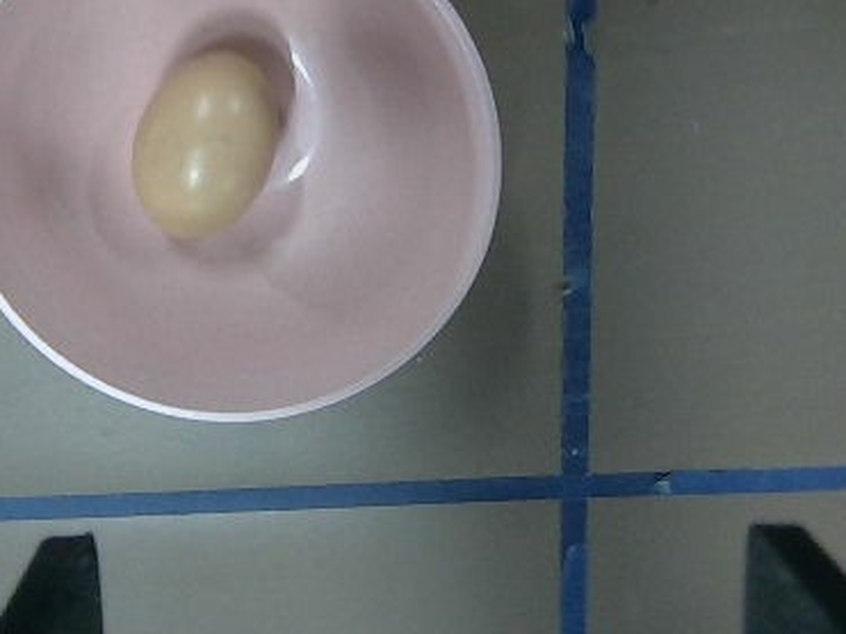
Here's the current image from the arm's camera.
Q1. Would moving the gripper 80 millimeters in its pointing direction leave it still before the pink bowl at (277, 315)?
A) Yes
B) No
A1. A

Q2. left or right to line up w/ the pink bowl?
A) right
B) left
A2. B

